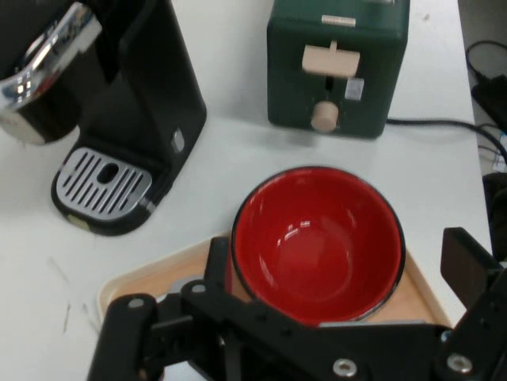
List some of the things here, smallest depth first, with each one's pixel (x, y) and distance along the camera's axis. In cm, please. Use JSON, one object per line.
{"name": "black coffee machine", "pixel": [120, 71], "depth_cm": 40.1}
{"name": "green toaster", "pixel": [334, 66], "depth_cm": 42.3}
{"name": "wooden tray", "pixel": [413, 299], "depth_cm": 46.1}
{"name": "red bowl", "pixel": [317, 245], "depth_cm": 48.1}

